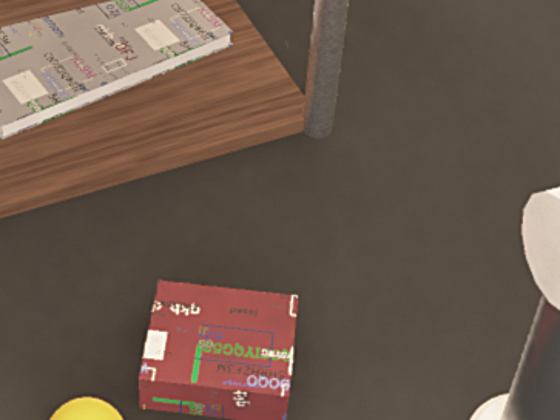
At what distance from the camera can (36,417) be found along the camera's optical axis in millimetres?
668

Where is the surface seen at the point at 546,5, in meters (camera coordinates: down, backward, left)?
(-0.158, -0.951, -0.206)

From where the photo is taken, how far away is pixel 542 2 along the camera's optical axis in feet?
3.127

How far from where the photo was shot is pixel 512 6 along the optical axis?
947 mm

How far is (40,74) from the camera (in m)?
0.826

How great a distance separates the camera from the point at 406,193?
2.634 ft

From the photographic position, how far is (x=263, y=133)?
2.691ft

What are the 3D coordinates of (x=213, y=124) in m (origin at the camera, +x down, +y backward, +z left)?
(-0.058, -0.821, 0.045)

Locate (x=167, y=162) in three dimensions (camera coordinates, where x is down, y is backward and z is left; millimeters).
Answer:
(-31, -798, 74)

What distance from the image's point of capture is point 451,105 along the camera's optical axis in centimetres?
86.4

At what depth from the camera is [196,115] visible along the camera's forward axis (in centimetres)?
82.6

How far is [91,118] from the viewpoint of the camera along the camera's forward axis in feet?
2.682
